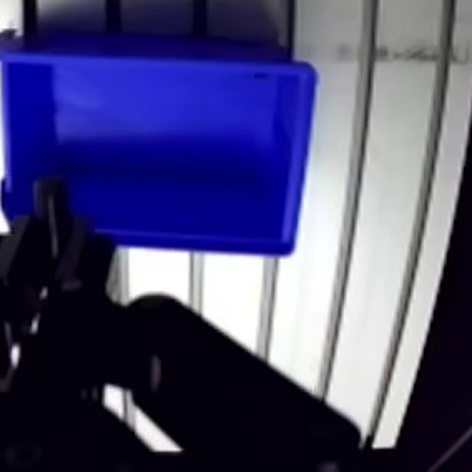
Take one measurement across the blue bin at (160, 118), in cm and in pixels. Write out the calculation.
Actual size ≈ 16.6 cm
Opposite edges: (5, 131), (305, 152)
Apparent size = √((305 − 5)² + (152 − 131)²) = 301 px
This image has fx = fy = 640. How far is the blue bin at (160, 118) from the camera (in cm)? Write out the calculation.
Depth = focal length × actual size ÷ apparent size = 640 × 16.6 ÷ 301 = 35.3 cm
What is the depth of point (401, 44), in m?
0.356
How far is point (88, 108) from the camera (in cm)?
38.1
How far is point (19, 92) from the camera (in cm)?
35.1
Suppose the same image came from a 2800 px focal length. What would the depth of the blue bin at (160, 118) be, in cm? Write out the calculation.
Depth = focal length × actual size ÷ apparent size = 2800 × 16.6 ÷ 301 = 154.4 cm
